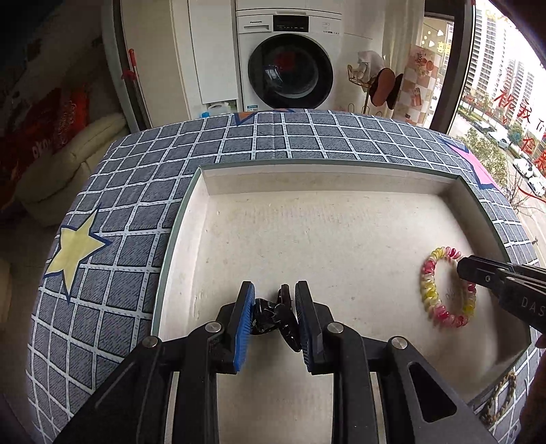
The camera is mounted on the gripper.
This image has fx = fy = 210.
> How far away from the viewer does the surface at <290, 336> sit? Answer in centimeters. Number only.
10.6
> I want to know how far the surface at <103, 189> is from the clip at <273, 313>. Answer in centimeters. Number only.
28.3
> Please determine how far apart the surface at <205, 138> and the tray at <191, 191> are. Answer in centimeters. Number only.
16.0
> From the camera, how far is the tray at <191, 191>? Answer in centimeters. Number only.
15.5
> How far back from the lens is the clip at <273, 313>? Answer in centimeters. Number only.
11.4
